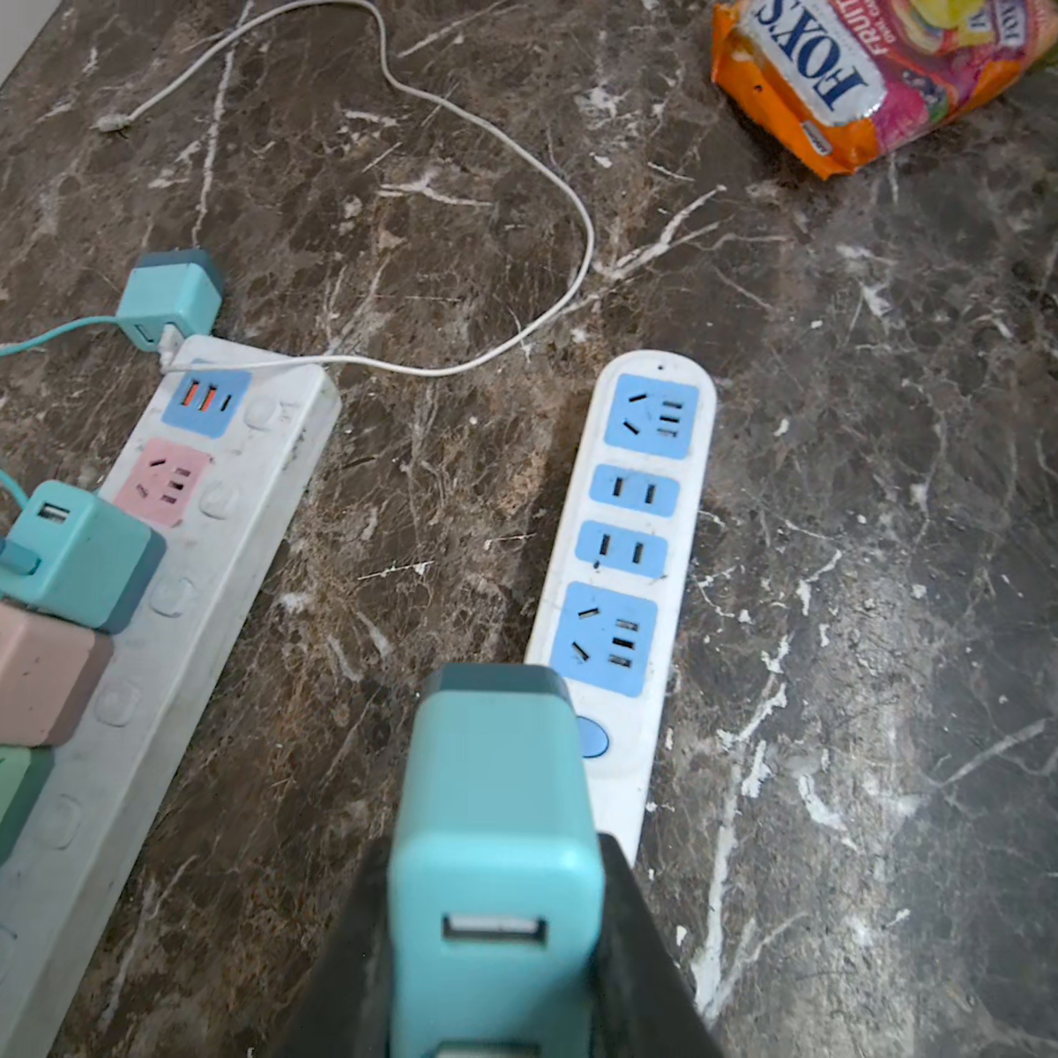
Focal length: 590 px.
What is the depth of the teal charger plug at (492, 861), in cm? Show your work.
Physical size: about 2.4 cm
Endpoints: (390, 861), (601, 861)
Size in pixels = 601 - 390 = 211 px
Depth = focal length * physical size / size in pixels = 590 * 2.4 / 211 = 6.7 cm
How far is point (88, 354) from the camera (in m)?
0.33
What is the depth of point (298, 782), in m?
0.24
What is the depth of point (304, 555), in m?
0.27
